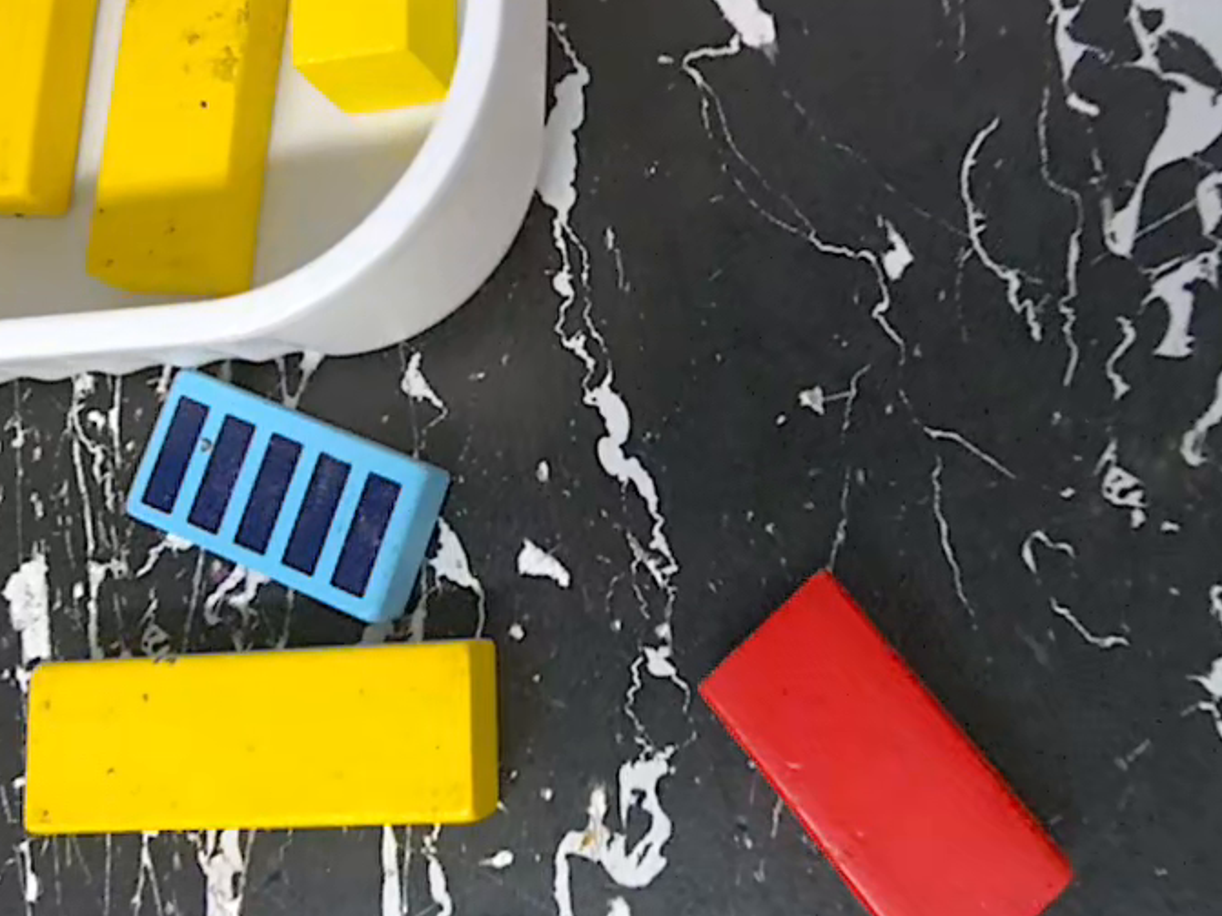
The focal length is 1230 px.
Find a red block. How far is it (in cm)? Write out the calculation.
Location: (916, 820)
Edge pixels: (815, 840), (956, 725)
Size in pixels = √((956 - 815)² + (840 - 725)²) = 182 px
Physical size ≈ 2.9 cm
Depth = focal length × physical size / size in pixels = 1230 × 2.9 / 182 = 19.6 cm
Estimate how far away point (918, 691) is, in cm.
20.4
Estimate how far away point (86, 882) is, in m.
0.244
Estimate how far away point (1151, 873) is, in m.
0.206
